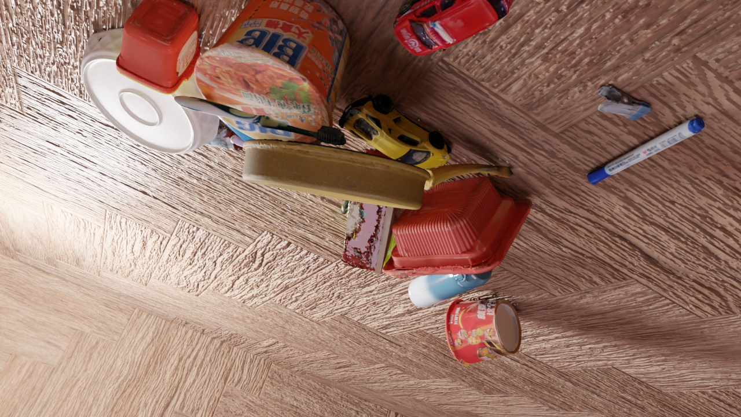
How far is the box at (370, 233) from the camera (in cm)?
76.5
